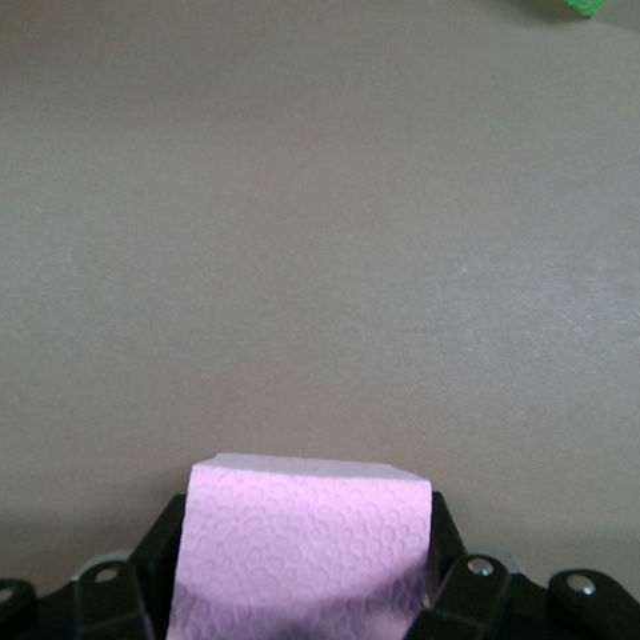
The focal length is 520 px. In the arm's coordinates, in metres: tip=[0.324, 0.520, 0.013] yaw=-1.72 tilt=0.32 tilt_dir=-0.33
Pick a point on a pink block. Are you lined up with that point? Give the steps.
Pink block: at (303, 550)
Where the gripper would land: (309, 509)
Gap right in the picture ≈ -0.001 m
Gap up in the picture ≈ -0.004 m
Picture right, in the arm's axes = (cos(yaw), sin(yaw)) = (cos(-1.72), sin(-1.72)) = (-0.149, -0.989)
Picture up, in the arm's axes = (-sin(yaw), cos(yaw)) = (0.989, -0.149)
Move = gap right * picture right + gap up * picture up = -0.001 * (-0.149, -0.989) + (-0.004) * (0.989, -0.149) = (-0.004, 0.002) m
Goal = tip + move = (0.324, 0.520) + (-0.004, 0.002) = (0.320, 0.522) m
Distance to move = sqrt((-0.004)^2 + 0.002^2) = 0.004 m
Lined up (within 0.02 m)? 0.004 < 0.02, so yes
